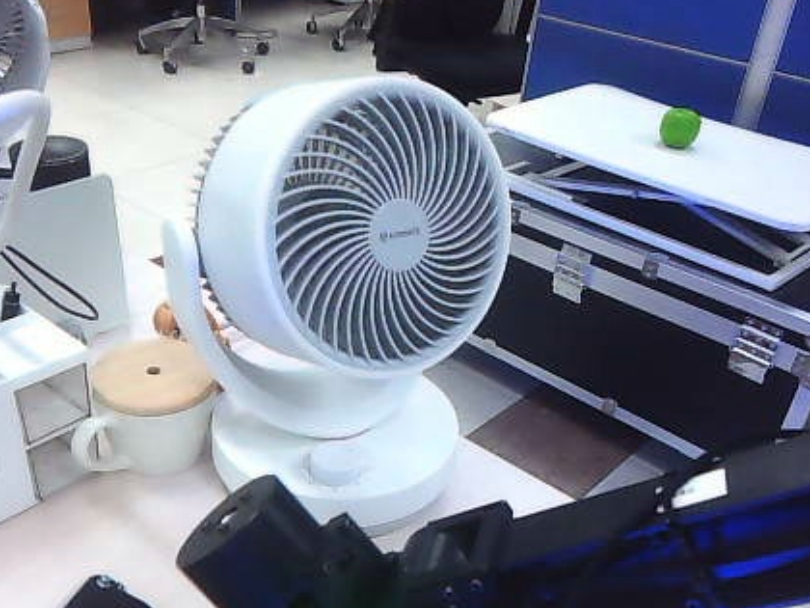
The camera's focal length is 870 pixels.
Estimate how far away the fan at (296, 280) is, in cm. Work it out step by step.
Actual size ≈ 22.6 cm
Edge pixels: (165, 246), (473, 327)
Size in the image = √((473 - 165)² + (327 - 246)²) = 318 px
Distance = focal length · actual size / size in the image = 870 · 22.6 / 318 = 61.8 cm
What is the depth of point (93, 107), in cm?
376.5
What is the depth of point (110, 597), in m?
0.45
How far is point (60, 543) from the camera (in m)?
0.67
